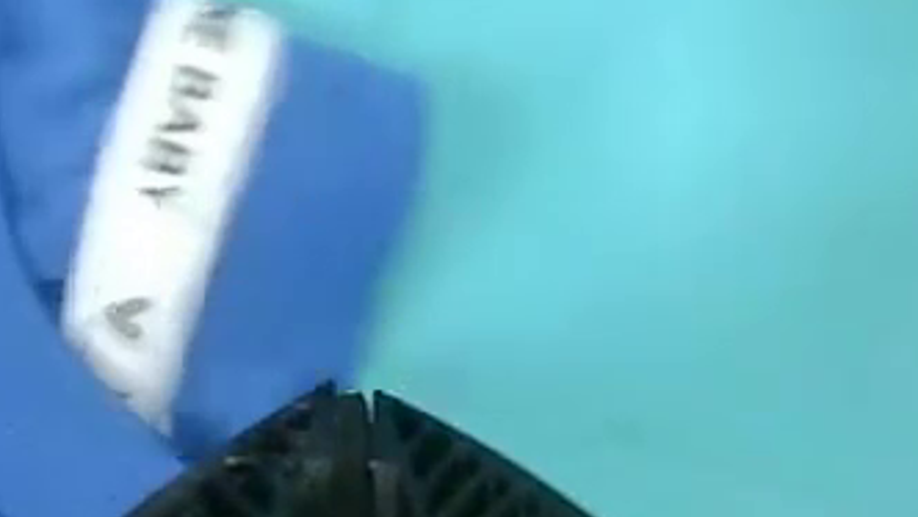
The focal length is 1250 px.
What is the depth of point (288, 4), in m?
0.139
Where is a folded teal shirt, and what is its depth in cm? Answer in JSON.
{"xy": [745, 29], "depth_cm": 15.1}
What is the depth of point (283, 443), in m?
0.125
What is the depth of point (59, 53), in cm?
12.2
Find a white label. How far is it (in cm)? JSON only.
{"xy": [153, 211], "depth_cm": 12.7}
